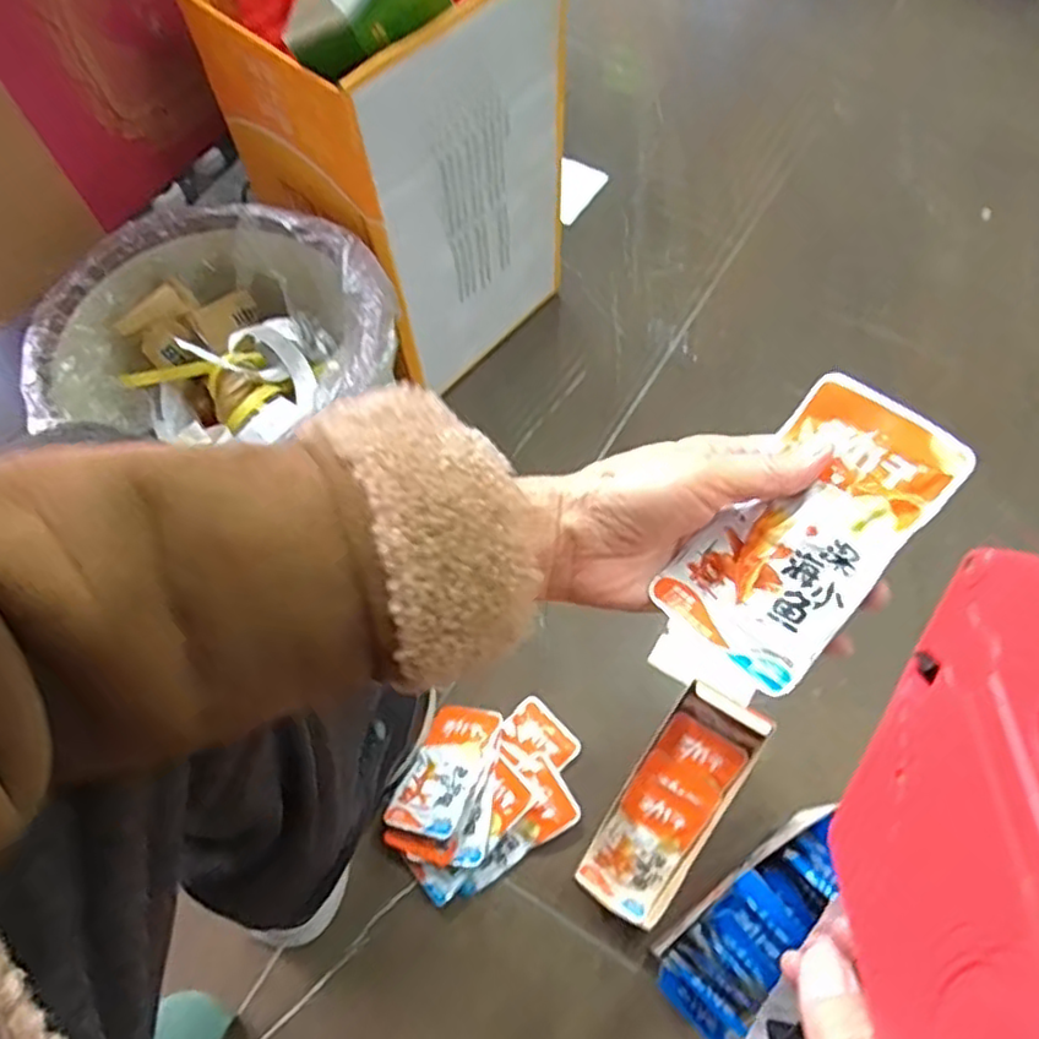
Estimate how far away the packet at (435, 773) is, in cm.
70.5
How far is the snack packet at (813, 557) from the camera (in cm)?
31.6
